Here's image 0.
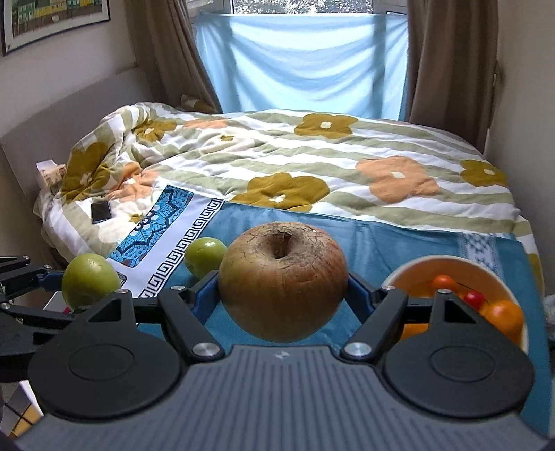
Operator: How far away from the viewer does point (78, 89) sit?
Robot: 1.005 m
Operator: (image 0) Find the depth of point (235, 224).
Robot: 0.405 m
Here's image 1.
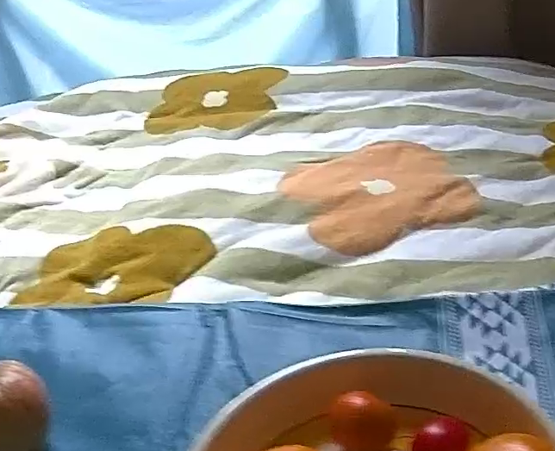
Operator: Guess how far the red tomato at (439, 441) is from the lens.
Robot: 0.309 m
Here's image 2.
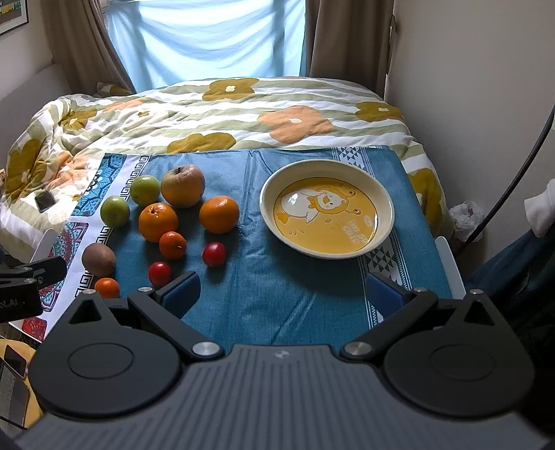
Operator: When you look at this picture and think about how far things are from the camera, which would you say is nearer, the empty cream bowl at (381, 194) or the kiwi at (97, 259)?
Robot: the kiwi
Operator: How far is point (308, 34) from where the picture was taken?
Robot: 1.299 m
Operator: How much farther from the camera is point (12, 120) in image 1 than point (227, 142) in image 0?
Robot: 0.269 m
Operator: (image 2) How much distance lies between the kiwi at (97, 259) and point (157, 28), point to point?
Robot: 1.669 m
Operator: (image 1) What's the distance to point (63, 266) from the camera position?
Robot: 0.891 m
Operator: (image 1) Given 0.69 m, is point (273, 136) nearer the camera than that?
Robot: nope
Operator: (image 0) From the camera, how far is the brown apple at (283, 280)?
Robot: 0.103 m
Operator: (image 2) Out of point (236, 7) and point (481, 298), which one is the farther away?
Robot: point (236, 7)
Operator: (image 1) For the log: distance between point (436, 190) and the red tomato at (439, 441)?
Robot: 0.654 m
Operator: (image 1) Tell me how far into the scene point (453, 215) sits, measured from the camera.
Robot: 0.874 m
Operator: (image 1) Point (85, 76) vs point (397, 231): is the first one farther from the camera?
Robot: yep
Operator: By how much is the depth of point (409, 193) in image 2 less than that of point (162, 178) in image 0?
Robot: 0.512 m
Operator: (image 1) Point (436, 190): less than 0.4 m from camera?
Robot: nope
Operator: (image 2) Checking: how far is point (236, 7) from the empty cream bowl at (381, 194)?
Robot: 1.550 m
